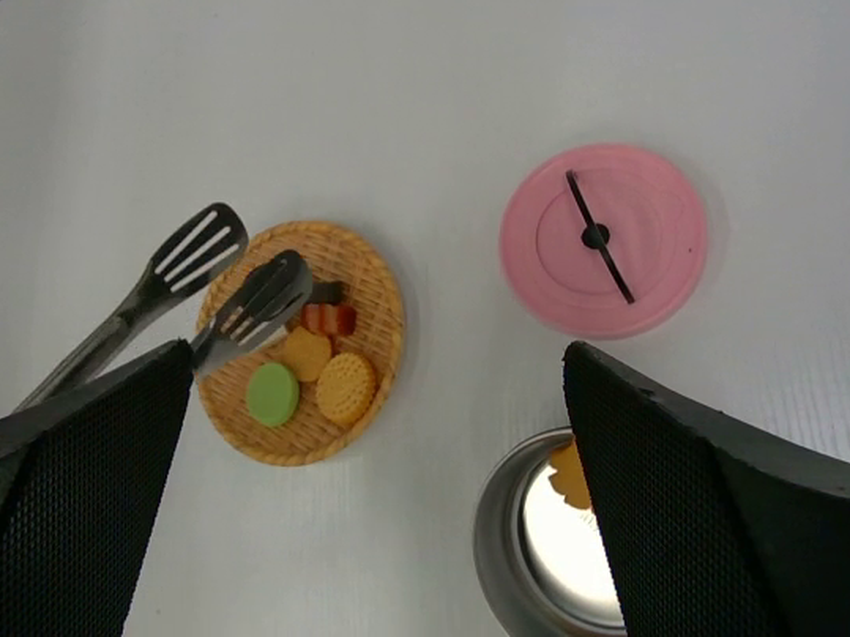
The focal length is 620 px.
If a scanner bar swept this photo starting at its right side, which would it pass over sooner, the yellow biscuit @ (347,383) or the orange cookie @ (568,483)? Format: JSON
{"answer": "the orange cookie"}

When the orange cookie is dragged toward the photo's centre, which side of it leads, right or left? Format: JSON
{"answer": "left"}

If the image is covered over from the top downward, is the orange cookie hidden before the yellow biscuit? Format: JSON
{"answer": "no"}

